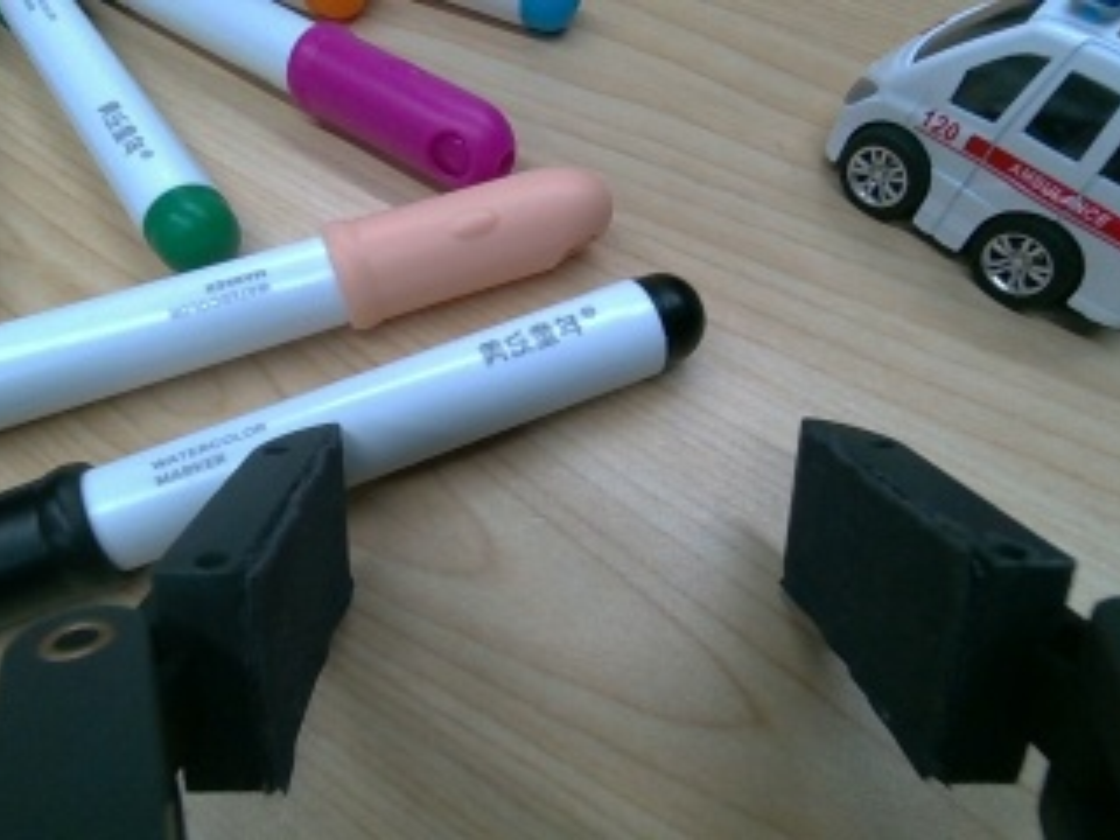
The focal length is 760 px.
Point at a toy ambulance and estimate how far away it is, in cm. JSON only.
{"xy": [1065, 148], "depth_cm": 11.1}
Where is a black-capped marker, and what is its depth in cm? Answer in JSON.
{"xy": [428, 411], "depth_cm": 10.5}
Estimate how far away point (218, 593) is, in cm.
6.1
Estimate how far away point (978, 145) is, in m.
0.12
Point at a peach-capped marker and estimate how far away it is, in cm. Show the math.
Position in the image: (463, 236)
Opposite edges: (167, 277), (193, 367)
Apparent size = √((193 − 167)² + (367 − 277)²) = 94 px
Physical size ≈ 1.4 cm
Depth = focal length × physical size / apparent size = 760 × 1.4 / 94 = 11.3 cm
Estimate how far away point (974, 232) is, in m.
0.13
